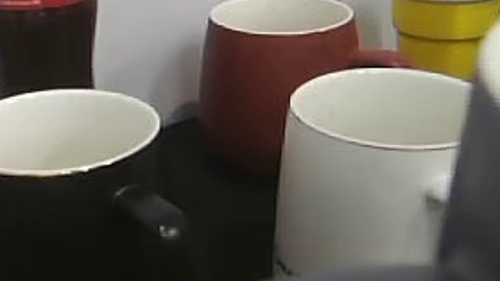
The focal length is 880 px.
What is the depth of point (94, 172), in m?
0.30
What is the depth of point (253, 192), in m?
0.46
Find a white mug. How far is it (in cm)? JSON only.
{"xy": [370, 110], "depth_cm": 38.1}
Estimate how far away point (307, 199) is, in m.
0.34
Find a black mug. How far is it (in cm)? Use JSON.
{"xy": [63, 217], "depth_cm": 30.8}
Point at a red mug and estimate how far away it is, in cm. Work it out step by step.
Pixel: (271, 45)
Endpoints: (202, 120), (349, 8)
Span in pixels = sqrt((349 - 202)^2 + (120 - 8)^2) = 185 px
Actual span: about 10.1 cm
Depth = focal length * actual span / span in pixels = 880 * 10.1 / 185 = 48.0 cm
